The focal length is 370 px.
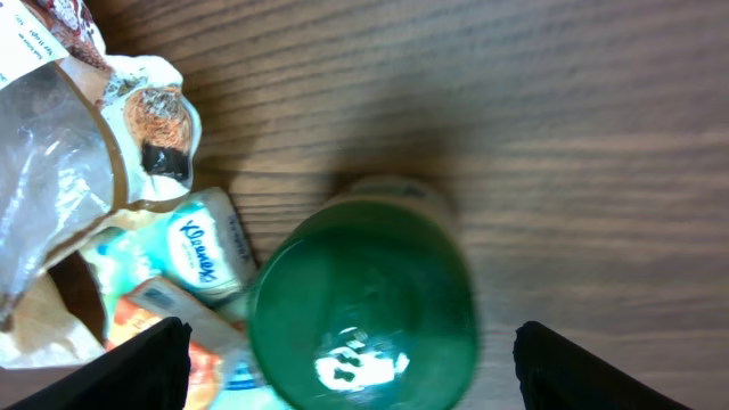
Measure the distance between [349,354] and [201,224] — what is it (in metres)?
0.102

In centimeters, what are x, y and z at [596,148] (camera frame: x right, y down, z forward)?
(10.0, -2.3, 15.6)

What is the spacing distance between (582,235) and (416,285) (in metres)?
0.112

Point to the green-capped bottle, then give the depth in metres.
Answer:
(363, 302), 0.096 metres

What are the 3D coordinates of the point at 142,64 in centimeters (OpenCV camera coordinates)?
(-8.7, -5.6, 14.6)

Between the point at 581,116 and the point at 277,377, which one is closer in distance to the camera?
the point at 277,377

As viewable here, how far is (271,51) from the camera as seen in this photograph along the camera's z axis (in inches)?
6.70

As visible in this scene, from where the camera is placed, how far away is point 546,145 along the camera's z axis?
0.159 meters

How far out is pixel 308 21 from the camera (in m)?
0.165

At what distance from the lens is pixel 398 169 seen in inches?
6.77

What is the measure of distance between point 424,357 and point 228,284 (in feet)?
0.355

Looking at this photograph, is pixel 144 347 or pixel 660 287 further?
pixel 660 287

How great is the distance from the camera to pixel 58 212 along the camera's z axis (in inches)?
5.36

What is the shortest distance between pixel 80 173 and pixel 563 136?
192 millimetres

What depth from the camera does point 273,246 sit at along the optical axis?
19.2 cm

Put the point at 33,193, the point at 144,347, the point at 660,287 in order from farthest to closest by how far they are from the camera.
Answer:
the point at 660,287, the point at 33,193, the point at 144,347

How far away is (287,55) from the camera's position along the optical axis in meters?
0.169

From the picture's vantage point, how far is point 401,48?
160 millimetres
